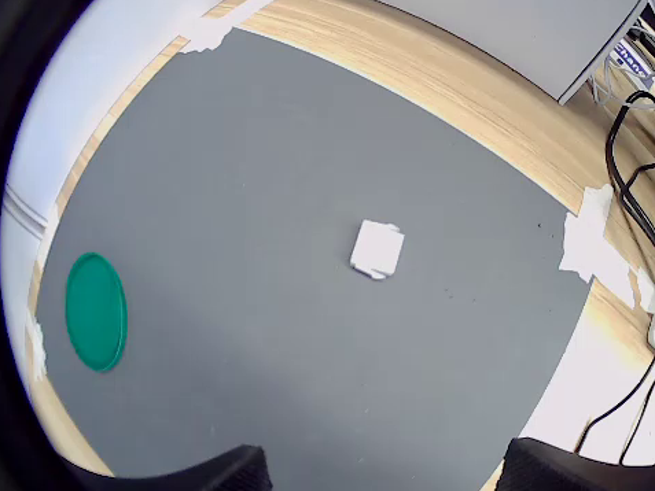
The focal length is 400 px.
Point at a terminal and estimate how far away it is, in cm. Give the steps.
Pixel: (378, 251)
Edges: (369, 276), (384, 223)
Apparent size = sqrt((384 - 369)**2 + (276 - 223)**2) = 55 px
Physical size ~ 3.0 cm
Distance = focal length * physical size / apparent size = 400 * 3.0 / 55 = 21.8 cm
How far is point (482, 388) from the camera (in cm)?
21.1
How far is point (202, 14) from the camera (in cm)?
26.4
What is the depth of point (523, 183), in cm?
24.9
